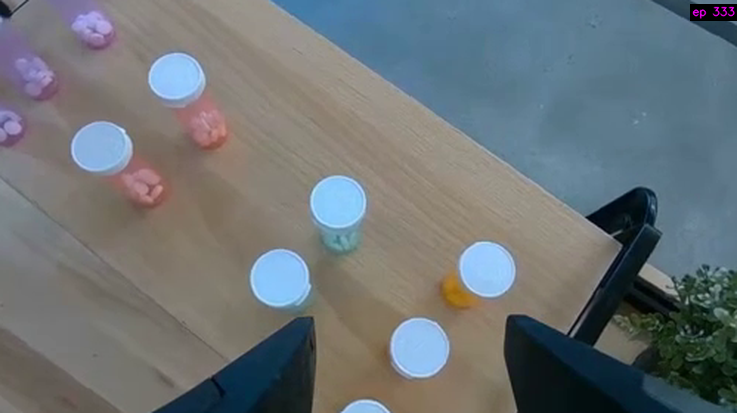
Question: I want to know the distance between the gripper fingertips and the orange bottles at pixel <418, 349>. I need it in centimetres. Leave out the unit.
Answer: 10.7

